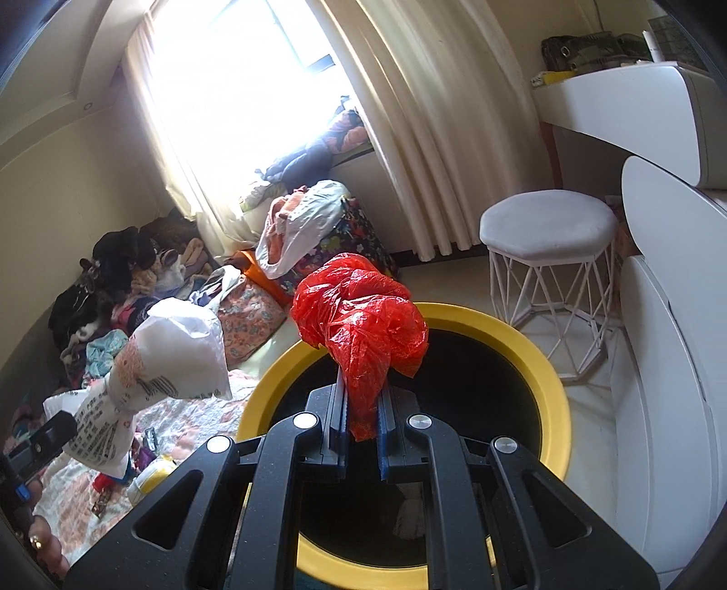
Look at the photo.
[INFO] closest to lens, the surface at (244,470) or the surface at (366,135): The surface at (244,470)
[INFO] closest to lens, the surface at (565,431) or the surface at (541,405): The surface at (565,431)
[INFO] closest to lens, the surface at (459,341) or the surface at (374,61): The surface at (459,341)
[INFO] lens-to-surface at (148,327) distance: 12 cm
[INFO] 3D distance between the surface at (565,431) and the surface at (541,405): 4 cm
